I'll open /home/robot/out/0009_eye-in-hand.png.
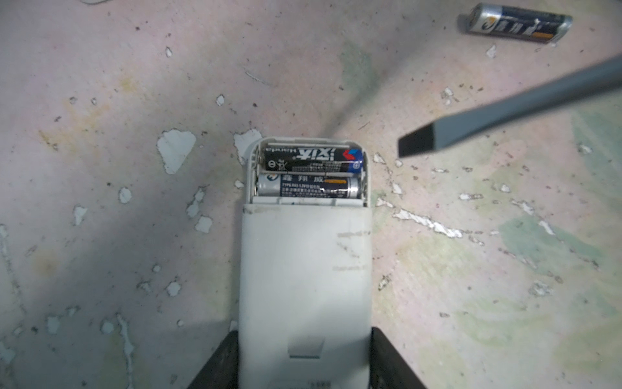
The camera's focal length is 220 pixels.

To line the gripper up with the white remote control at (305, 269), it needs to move 0.2 centimeters to the right.
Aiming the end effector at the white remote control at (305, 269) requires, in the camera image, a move up.
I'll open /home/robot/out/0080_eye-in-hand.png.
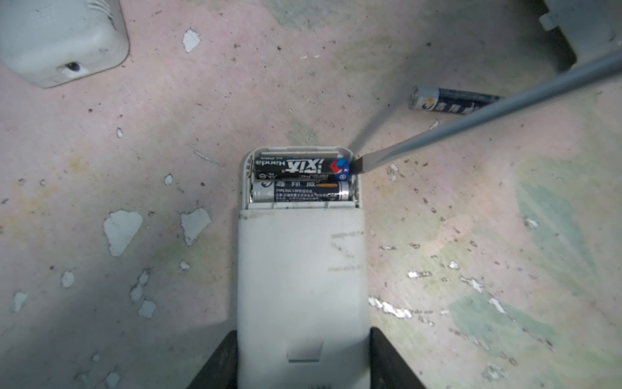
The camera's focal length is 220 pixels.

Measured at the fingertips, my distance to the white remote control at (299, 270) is 3.1 centimeters.
